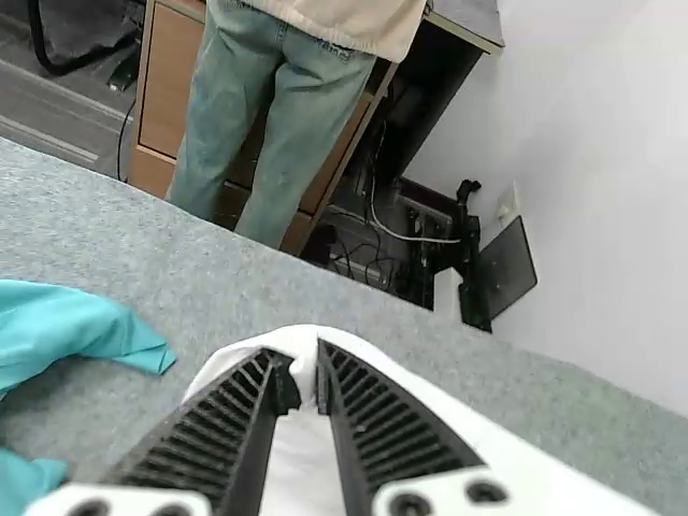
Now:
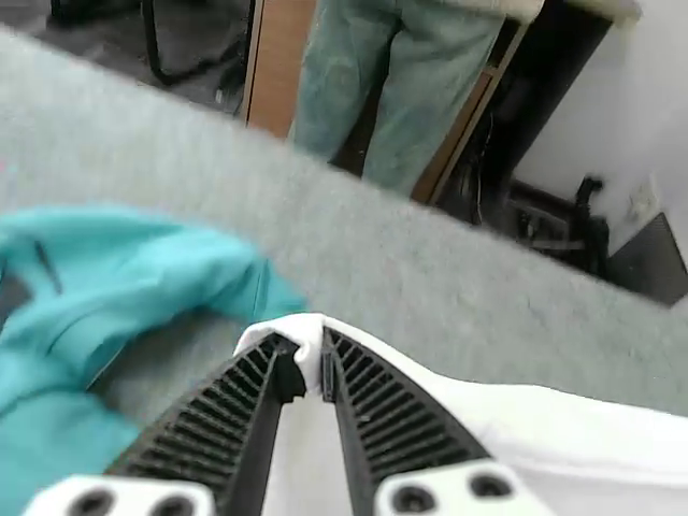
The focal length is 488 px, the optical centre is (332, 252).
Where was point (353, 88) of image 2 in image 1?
[240, 111]
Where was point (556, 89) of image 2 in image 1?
[437, 102]
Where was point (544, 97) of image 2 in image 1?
[427, 108]
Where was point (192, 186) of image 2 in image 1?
[70, 240]
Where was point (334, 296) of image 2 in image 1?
[192, 334]
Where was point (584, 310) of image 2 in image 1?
[398, 331]
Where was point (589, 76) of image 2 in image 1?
[466, 91]
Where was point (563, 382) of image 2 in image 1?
hidden
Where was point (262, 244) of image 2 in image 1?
[132, 292]
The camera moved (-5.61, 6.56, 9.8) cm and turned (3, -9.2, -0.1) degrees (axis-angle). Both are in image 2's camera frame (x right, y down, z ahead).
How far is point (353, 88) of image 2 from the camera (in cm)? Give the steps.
Match in image 1: (240, 111)
Lens distortion: small
Corrected for the turn = (240, 111) rotated by (-3, 9.2, 0.1) degrees = (320, 140)
Disparity in y = 140 - 88 = 52 px
Pixels from centre = 140 - 252 = -112 px
Depth = (focal length * move down - pixels from centre * move ahead) / disparity = (488 * 6.56 - (-112) * 9.8) / 52 = (3201.28 - (-1097.6)) / 52 = 4298.88 / 52 = 82.7 cm
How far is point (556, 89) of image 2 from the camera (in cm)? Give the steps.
Match in image 1: (437, 102)
Lens distortion: small
Corrected for the turn = (437, 102) rotated by (-3, 9.2, 0.1) degrees = (521, 123)
Disparity in x = 521 - 556 = -35 px
Pixels from centre = 521 - 332 = 189 px
Depth = (focal length * move right - pixels from centre * move ahead) / disparity = (488 * (-5.61) - 189 * 9.8) / (-35) = (-2737.68 - 1852.2) / (-35) = -4589.88 / (-35) = 131.1 cm
